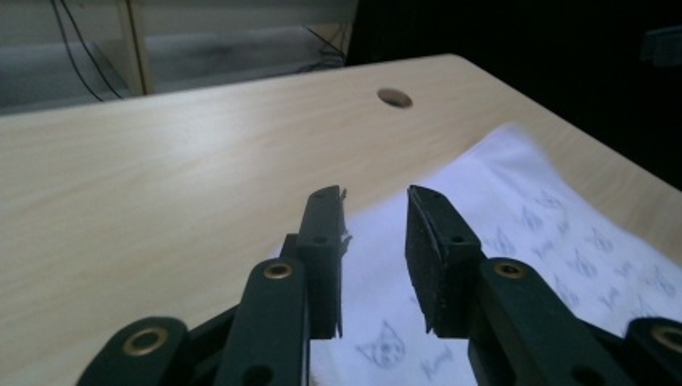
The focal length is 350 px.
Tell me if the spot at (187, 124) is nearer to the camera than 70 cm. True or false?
true
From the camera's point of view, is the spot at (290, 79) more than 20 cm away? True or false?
true
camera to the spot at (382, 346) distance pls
~22 cm
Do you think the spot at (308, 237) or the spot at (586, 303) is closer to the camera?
the spot at (308, 237)
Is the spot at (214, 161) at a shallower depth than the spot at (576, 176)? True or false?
true
